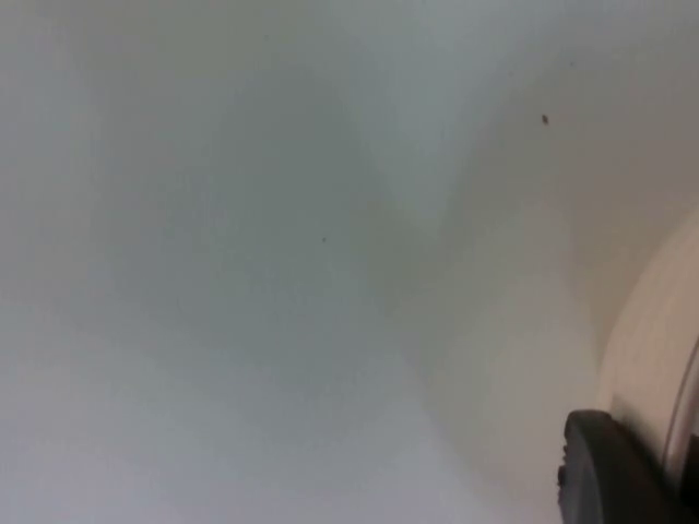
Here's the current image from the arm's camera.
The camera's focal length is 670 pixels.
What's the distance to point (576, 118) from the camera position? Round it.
15 cm
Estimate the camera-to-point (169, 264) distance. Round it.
15 cm
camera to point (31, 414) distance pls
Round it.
15 cm
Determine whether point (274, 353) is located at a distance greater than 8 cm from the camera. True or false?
true
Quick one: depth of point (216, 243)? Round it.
15 cm
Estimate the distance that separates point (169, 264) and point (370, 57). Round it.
6 cm
